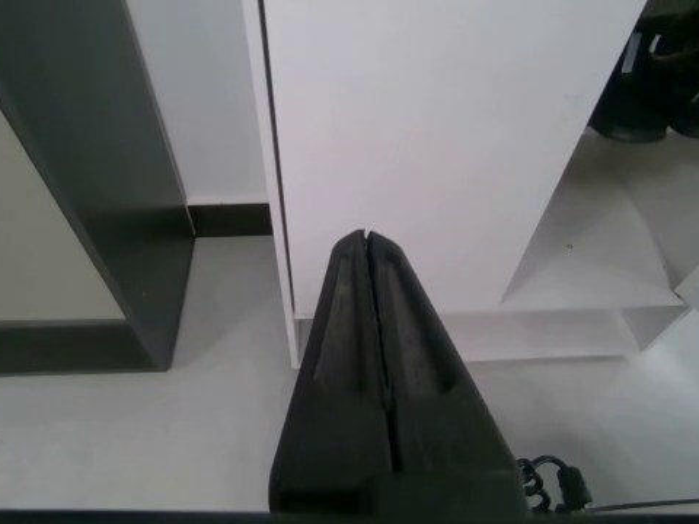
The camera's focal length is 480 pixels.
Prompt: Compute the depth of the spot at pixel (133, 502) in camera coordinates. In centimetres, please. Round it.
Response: It's 55 centimetres away.

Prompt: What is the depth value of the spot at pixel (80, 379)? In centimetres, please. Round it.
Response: Roughly 64 centimetres from the viewpoint.

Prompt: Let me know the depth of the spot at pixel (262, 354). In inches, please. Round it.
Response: Depth: 27 inches.

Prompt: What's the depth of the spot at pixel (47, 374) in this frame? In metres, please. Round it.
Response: 0.64 metres, roughly.

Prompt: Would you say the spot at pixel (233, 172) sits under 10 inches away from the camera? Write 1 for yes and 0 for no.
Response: 0

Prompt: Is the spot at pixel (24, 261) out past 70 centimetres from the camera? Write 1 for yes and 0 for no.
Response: 0

